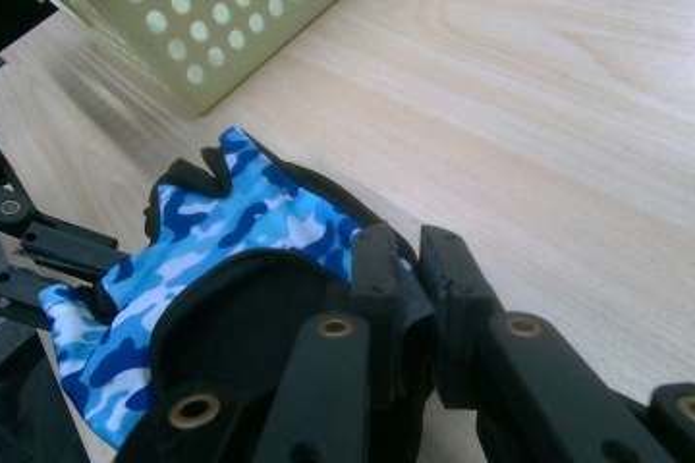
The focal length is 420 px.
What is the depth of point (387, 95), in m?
0.203
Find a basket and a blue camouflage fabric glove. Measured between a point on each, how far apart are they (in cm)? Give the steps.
Basket: pixel (195, 43), depth ≈ 21.3 cm
Blue camouflage fabric glove: pixel (251, 213), depth ≈ 10.7 cm
Difference across the image ≈ 10.8 cm
Depth difference = 21.3 - 10.7 = 10.6 cm
Distance = √(difference across the image² + depth difference²) = √(10.8² + 10.6²) = 15.1 cm
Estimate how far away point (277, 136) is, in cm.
21.1
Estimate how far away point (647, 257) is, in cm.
13.1
